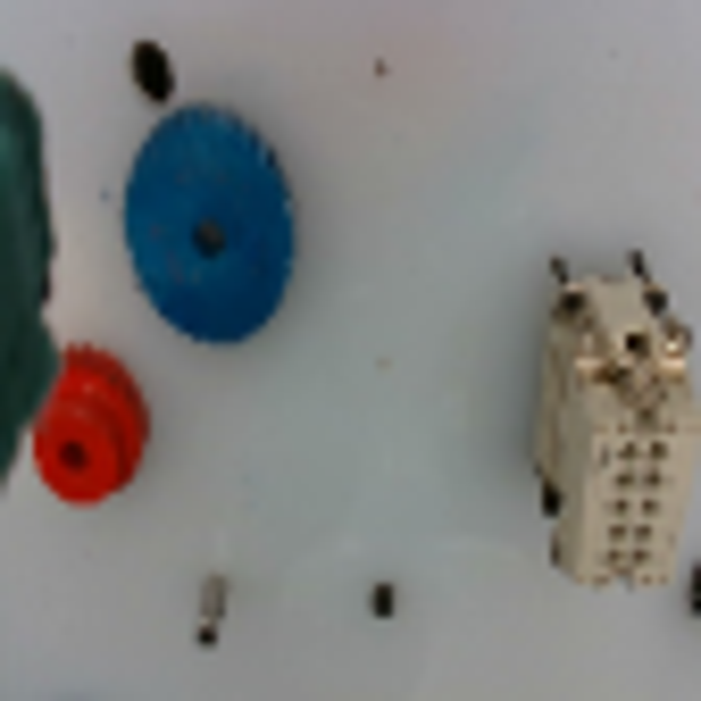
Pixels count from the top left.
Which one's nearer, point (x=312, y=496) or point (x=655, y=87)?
point (x=655, y=87)
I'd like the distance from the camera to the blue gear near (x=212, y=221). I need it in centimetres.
28.3
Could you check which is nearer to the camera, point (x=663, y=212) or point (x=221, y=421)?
point (x=663, y=212)
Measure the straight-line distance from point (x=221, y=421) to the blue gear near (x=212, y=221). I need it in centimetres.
10.8
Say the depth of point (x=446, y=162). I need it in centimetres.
27.7
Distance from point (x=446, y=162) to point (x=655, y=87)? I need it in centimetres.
10.4
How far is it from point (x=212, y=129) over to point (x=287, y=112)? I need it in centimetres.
3.5
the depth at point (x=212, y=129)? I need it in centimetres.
27.1
